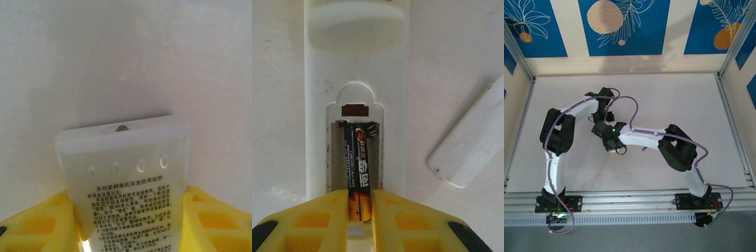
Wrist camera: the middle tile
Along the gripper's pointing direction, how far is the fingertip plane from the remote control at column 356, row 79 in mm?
21 mm more.
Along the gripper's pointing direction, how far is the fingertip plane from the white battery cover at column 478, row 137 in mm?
25 mm more.
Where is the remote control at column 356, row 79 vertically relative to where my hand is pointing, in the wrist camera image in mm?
Offset is 50 mm up.
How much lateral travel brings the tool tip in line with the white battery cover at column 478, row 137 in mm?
For the white battery cover at column 478, row 137: 61 mm right.
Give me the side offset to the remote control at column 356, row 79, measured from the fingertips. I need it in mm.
Just about 3 mm left.
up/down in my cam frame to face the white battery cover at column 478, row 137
Camera frame says up.
